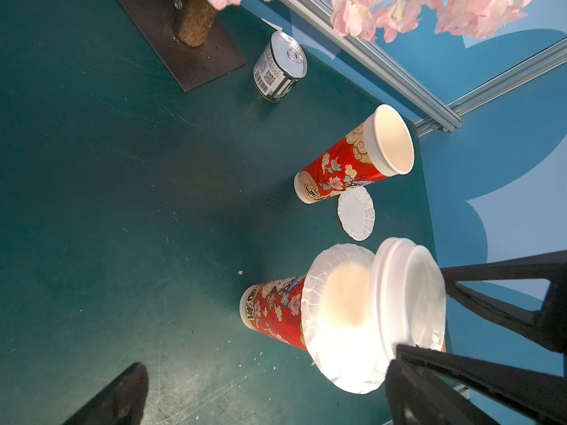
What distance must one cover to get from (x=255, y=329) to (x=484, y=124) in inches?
31.96

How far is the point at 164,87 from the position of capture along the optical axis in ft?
1.081

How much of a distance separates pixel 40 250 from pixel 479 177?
930 mm

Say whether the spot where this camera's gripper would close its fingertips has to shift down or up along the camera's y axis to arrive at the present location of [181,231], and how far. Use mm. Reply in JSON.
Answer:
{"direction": "up", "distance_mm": 33}

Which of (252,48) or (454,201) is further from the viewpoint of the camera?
(454,201)

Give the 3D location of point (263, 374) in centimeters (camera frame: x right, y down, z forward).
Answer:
(-2.9, 21.5, 32.1)

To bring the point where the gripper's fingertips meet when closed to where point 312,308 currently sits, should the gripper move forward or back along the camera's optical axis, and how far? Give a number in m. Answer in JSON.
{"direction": "forward", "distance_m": 0.092}

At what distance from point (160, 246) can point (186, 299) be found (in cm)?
7.0

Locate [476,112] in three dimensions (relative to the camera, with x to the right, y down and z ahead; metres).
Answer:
(0.544, -0.263, 0.739)

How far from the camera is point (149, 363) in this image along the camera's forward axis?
0.805 ft

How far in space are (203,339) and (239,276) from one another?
0.088 meters

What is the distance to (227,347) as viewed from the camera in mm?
300

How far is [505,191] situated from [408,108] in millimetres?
327

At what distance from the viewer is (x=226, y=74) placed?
39.9 cm

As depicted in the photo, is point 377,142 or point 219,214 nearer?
point 377,142

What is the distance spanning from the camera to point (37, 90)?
244mm

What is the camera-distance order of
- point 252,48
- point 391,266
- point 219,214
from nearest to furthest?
point 391,266 → point 219,214 → point 252,48

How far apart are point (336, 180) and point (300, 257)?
0.134 m

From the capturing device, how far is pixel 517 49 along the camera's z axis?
639 mm

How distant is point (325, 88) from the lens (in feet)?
1.824

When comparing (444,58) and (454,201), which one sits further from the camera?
(454,201)

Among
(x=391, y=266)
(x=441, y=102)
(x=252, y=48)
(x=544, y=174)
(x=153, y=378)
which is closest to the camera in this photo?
(x=391, y=266)

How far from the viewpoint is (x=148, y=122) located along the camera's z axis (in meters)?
0.305

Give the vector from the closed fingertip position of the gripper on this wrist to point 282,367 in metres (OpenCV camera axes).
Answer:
(0.005, 0.159, 0.250)

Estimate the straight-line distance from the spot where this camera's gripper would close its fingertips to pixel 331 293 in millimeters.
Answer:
105

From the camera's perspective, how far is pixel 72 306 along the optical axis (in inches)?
8.59

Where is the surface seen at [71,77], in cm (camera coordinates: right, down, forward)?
(-24.4, -14.4, 26.5)
